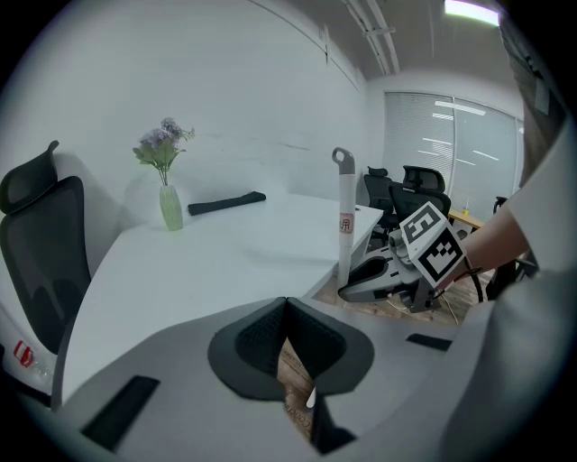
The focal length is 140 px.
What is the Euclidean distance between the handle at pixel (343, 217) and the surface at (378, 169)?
2289 mm
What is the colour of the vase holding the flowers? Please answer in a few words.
Pale green
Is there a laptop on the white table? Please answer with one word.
No
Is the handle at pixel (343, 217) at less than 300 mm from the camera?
yep
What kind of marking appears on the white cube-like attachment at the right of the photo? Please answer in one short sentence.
It bears black and white square patterns resembling fiducial markers.
